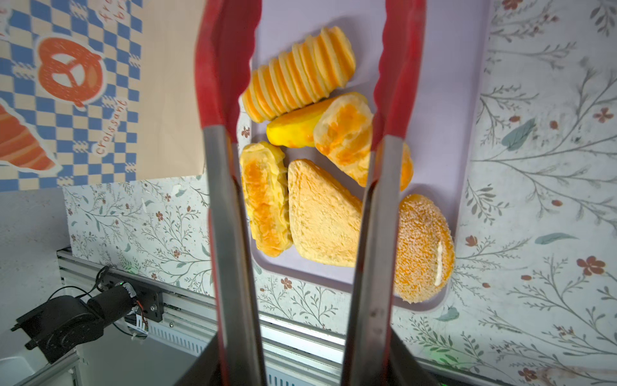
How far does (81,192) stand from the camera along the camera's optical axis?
514 millimetres

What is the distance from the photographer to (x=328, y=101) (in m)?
0.25

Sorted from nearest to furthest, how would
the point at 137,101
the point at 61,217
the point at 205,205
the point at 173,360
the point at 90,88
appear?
the point at 90,88, the point at 137,101, the point at 205,205, the point at 173,360, the point at 61,217

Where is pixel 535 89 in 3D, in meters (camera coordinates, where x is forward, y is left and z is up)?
(0.208, -0.222, 0.089)

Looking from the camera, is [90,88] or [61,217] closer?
[90,88]

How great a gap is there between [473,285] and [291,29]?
36.8cm

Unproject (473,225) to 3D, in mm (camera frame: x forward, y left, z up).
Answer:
(239, -186, -39)

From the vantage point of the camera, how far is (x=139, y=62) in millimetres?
246

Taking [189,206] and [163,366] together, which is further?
[163,366]

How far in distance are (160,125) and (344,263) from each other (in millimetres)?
287

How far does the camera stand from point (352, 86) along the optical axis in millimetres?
264

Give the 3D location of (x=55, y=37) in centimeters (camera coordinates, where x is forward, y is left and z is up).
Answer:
(18.6, 21.7, 12.2)

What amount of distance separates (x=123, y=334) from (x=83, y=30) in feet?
2.03

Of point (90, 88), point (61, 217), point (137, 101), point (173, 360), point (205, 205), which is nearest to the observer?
point (90, 88)

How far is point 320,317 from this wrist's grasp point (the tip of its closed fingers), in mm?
266

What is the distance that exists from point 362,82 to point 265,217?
0.20 metres

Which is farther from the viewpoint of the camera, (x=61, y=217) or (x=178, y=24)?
(x=61, y=217)

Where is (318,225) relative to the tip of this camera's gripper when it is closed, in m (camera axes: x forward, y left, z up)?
(0.158, -0.015, 0.009)

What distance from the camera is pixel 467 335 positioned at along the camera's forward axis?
0.26 meters

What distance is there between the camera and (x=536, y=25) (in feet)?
0.66

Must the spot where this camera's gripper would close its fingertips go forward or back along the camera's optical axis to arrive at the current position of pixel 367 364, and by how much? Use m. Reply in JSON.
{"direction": "back", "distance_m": 0.033}

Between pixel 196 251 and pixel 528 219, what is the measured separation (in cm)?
47.6

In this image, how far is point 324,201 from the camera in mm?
247

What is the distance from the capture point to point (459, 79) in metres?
0.23

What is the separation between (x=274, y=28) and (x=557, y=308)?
44.4 cm

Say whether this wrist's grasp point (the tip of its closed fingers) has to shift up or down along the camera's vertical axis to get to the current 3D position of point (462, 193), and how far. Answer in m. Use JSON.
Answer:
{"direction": "up", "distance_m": 0.045}

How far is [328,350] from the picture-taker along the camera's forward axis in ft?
1.06
